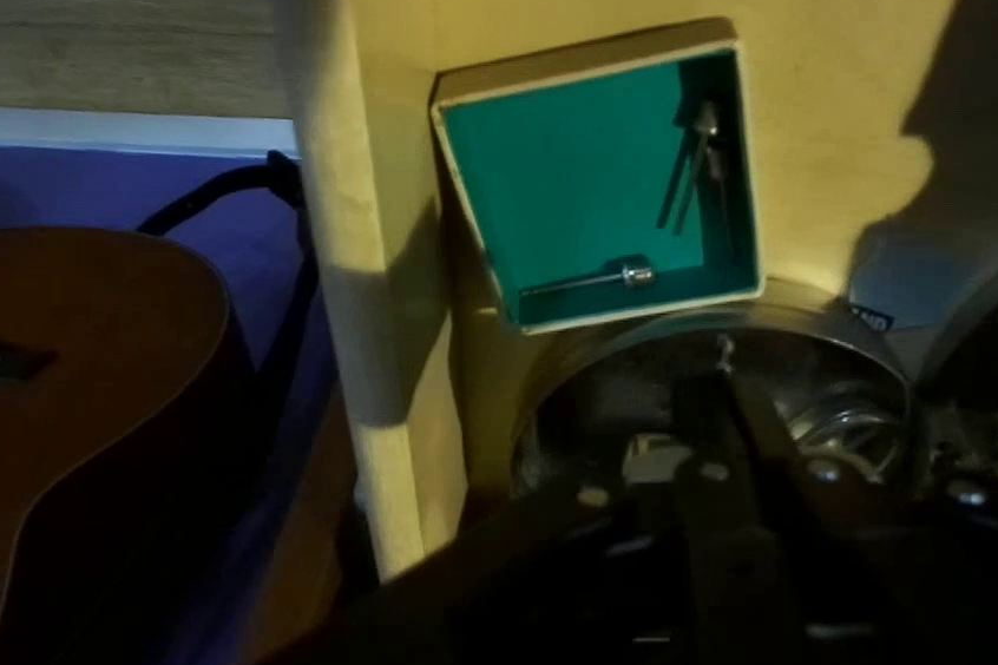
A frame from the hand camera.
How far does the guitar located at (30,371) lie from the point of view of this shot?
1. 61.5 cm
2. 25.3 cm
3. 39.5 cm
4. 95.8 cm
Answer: 1.
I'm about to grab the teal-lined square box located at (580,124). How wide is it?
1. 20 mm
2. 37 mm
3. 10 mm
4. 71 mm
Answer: 4.
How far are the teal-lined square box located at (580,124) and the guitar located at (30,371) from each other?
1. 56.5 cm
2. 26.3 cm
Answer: 1.
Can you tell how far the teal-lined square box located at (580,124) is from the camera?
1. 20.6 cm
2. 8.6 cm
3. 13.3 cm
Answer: 1.
